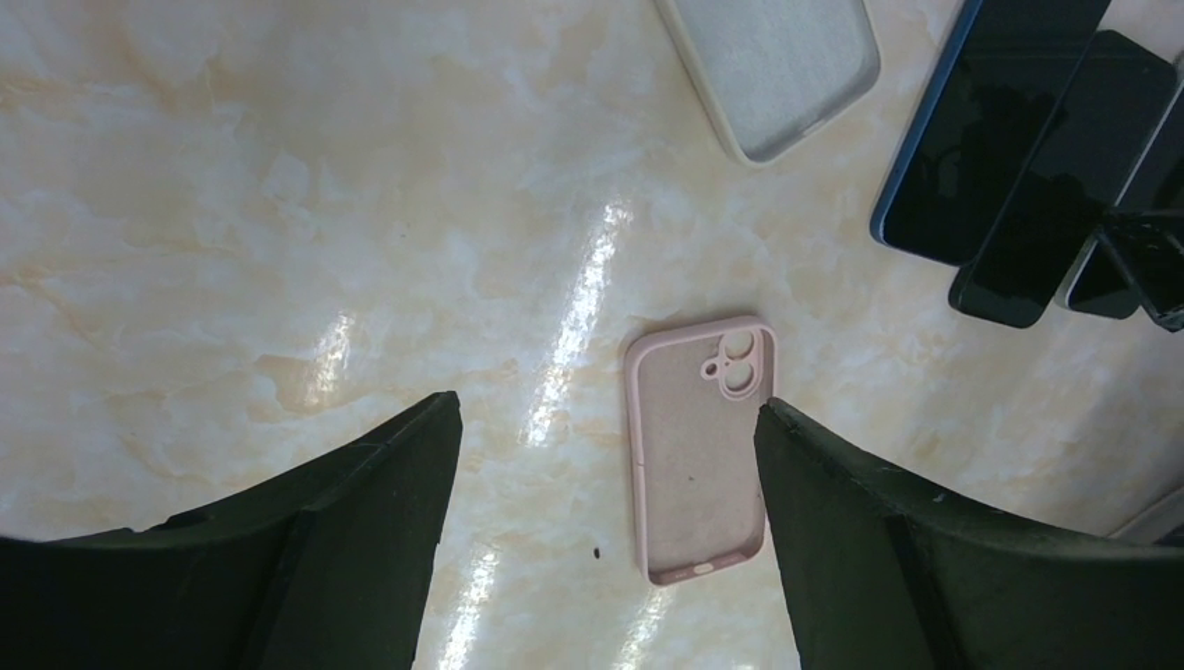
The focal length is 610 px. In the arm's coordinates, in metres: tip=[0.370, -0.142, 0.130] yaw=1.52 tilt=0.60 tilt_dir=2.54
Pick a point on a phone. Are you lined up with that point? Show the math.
Phone: at (1017, 41)
Where the gripper would land if lowered straight down: (509, 288)
Gap right in the image ≈ 0.235 m
Gap up in the image ≈ 0.100 m
Image right, in the arm's axes = (cos(yaw), sin(yaw)) = (cos(1.52), sin(1.52)) = (0.051, 0.999)
Image up, in the arm's axes = (-sin(yaw), cos(yaw)) = (-0.999, 0.051)
Move = gap right · image right + gap up · image up = 0.235 · (0.051, 0.999) + 0.100 · (-0.999, 0.051) = (-0.088, 0.240) m
Goal = tip + move = (0.370, -0.142) + (-0.088, 0.240) = (0.282, 0.098) m
Length of the move = √((-0.088)² + 0.240²) = 0.256 m
Lined up (within 0.02 m)? 0.256 ≥ 0.02, so no
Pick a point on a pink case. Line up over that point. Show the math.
Pink case: at (693, 405)
Where the gripper would land if lowered straight down: (509, 288)
Gap right in the image ≈ 0.090 m
Gap up in the image ≈ -0.070 m
Image right, in the arm's axes = (cos(yaw), sin(yaw)) = (cos(1.52), sin(1.52)) = (0.051, 0.999)
Image up, in the arm's axes = (-sin(yaw), cos(yaw)) = (-0.999, 0.051)
Move = gap right · image right + gap up · image up = 0.090 · (0.051, 0.999) + (-0.070) · (-0.999, 0.051) = (0.075, 0.086) m
Goal = tip + move = (0.370, -0.142) + (0.075, 0.086) = (0.445, -0.056) m
Length of the move = √(0.075² + 0.086²) = 0.114 m
Lined up already (within 0.02 m)? 0.114 ≥ 0.02, so no
